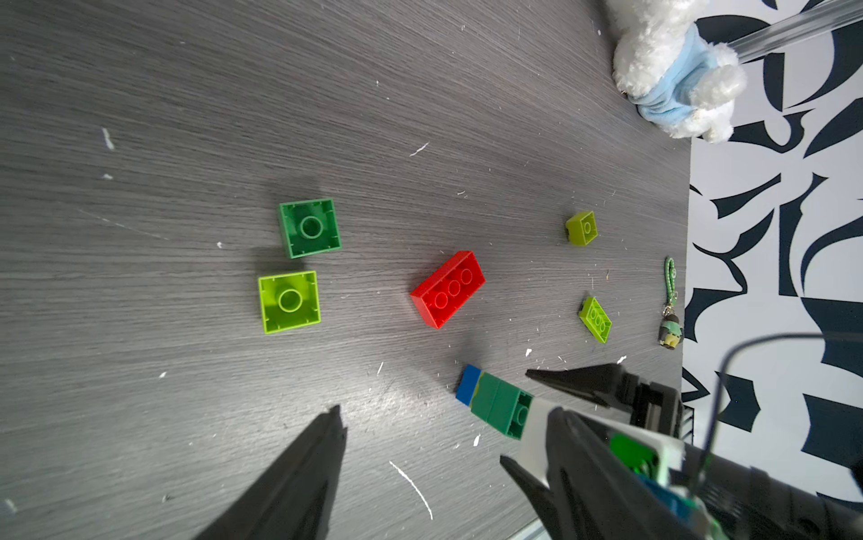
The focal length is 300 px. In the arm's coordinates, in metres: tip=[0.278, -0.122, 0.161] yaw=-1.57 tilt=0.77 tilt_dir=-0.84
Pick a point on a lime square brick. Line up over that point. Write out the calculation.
Lime square brick: at (289, 291)
Where the gripper would land: (319, 338)
Gap right in the picture ≈ -0.023 m
Gap up in the picture ≈ 0.034 m
Picture right, in the arm's axes = (cos(yaw), sin(yaw)) = (cos(-1.57), sin(-1.57)) = (0.001, -1.000)
Picture up, in the arm's axes = (-sin(yaw), cos(yaw)) = (1.000, 0.001)
Move = gap right * picture right + gap up * picture up = -0.023 * (0.001, -1.000) + 0.034 * (1.000, 0.001) = (0.034, 0.023) m
Target = tip + move = (0.278, -0.122) + (0.034, 0.023) = (0.312, -0.099) m
Length of the move = sqrt(0.034^2 + 0.023^2) = 0.041 m
Lined up already (within 0.02 m)? 0.041 >= 0.02, so no
